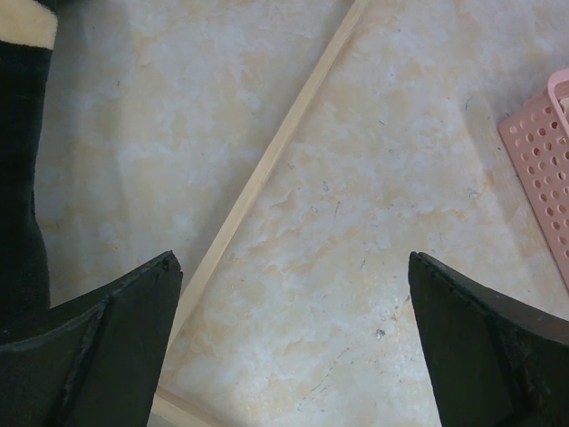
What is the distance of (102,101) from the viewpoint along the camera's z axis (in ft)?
1.184

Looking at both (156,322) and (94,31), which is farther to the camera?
(94,31)

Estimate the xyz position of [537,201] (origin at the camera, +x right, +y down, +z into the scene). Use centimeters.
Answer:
(25.8, -1.2, 38.9)

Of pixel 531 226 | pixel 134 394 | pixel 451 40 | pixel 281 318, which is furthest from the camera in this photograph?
pixel 451 40

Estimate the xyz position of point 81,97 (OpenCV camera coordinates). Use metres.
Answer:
(-0.186, -0.106, 0.359)

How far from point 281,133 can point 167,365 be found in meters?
0.217

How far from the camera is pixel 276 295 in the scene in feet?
1.152

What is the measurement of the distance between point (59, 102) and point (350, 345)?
343 mm

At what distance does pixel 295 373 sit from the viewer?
13.43 inches

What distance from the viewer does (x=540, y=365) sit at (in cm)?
6.9

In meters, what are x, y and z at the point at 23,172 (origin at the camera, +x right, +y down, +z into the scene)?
(-0.166, -0.026, 0.251)

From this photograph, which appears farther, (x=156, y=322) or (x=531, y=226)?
(x=531, y=226)

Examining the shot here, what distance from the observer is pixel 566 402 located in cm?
6.2

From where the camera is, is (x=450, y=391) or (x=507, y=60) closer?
(x=450, y=391)

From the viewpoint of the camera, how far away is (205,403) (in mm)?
327

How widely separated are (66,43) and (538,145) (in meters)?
0.456

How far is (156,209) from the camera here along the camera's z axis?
35.0 cm

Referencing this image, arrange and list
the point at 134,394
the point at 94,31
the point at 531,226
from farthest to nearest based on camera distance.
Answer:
the point at 531,226, the point at 94,31, the point at 134,394

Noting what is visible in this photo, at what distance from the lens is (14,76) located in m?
0.257

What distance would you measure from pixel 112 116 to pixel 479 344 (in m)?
0.358

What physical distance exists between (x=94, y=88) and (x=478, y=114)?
388 millimetres

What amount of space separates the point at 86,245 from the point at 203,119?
15.2 cm

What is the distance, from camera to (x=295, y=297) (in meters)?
0.353
